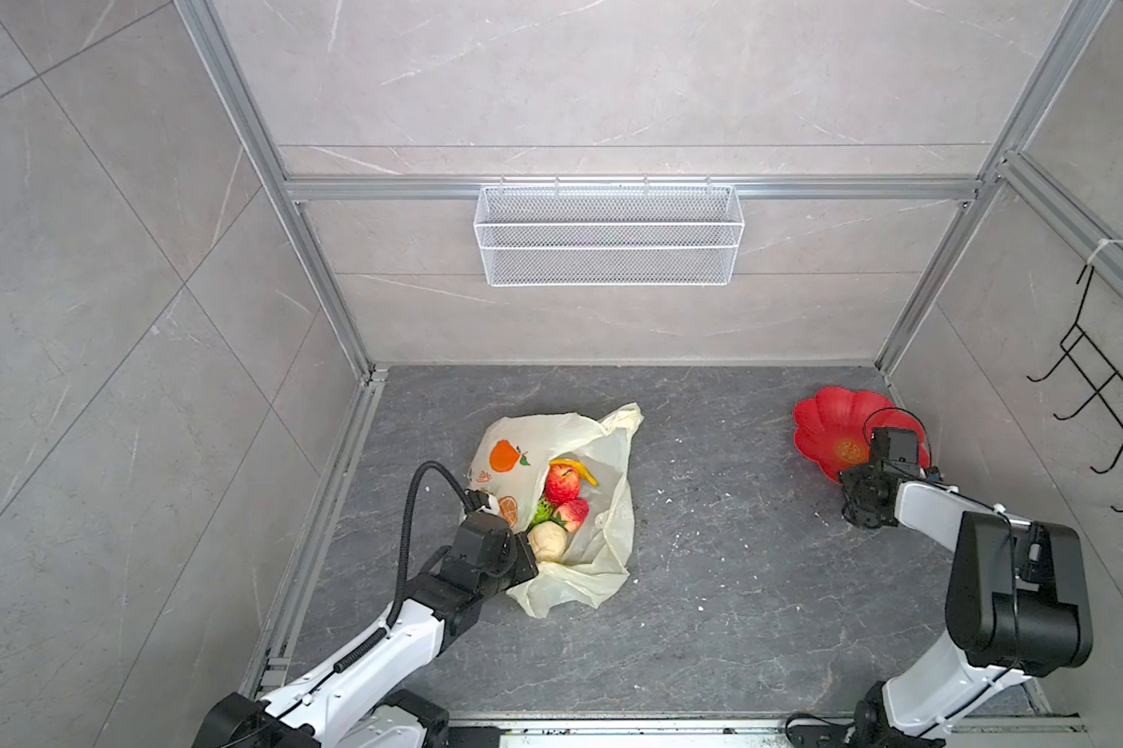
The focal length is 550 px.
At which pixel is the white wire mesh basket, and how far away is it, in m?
(526, 239), 0.900 m
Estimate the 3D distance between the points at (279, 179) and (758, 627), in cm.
106.6
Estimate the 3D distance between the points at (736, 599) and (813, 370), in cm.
57.5
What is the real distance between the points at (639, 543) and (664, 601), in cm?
10.5
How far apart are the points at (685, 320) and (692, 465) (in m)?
0.32
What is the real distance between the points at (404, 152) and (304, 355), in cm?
41.4
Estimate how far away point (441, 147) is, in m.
0.89
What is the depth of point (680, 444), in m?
1.09
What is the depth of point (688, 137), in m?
0.88
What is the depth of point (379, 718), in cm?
62.0
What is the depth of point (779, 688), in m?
0.81
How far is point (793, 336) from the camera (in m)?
1.21
